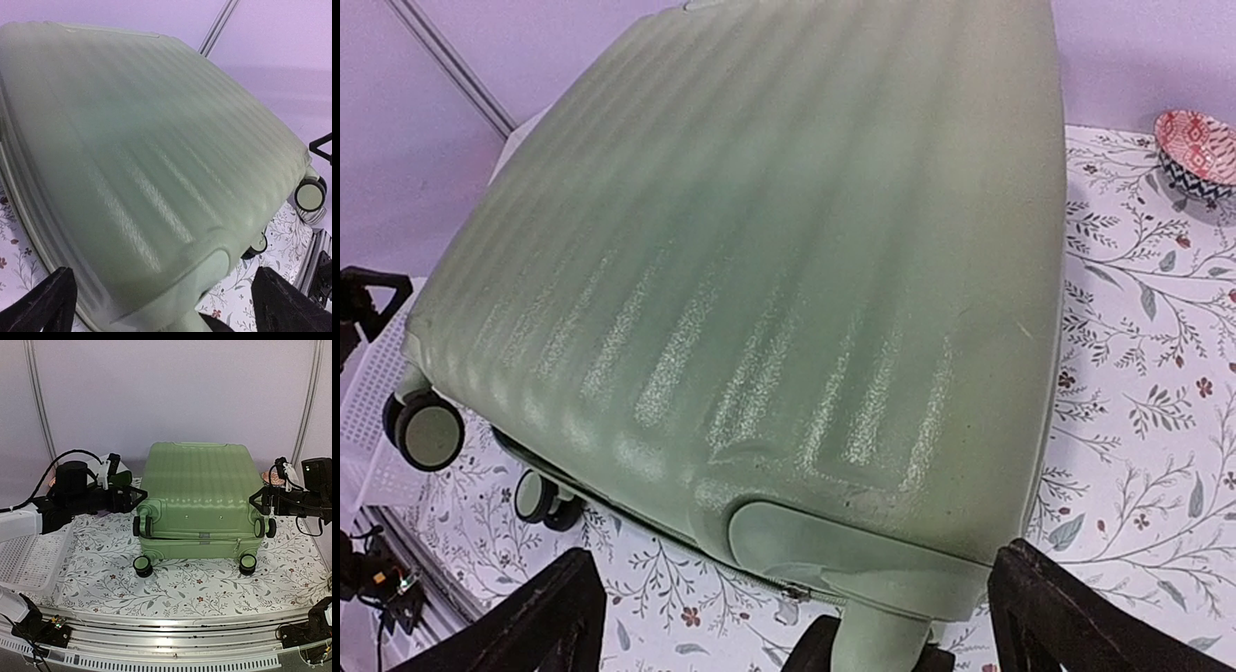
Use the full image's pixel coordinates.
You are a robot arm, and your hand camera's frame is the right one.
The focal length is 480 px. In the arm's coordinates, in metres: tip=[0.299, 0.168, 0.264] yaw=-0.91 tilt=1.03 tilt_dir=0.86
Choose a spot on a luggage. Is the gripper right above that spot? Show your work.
Luggage: pixel (788, 266)
Spot straight below the gripper: (824, 581)
Gap right in the image: about -0.004 m
Gap up in the image: about 0.097 m
Image right, in the arm's axes = (cos(yaw), sin(yaw)) = (cos(-0.91), sin(-0.91)) = (0.614, -0.790)
Image up, in the arm's axes = (-sin(yaw), cos(yaw)) = (0.790, 0.614)
Move = gap right * image right + gap up * image up = -0.004 * (0.614, -0.790) + 0.097 * (0.790, 0.614) = (0.074, 0.063) m
New position = tip + move = (0.299, 0.168) + (0.074, 0.063) = (0.373, 0.231) m
Length of the move = sqrt(0.074^2 + 0.063^2) = 0.097 m
Lined up (within 0.02 m)? 0.097 >= 0.02, so no
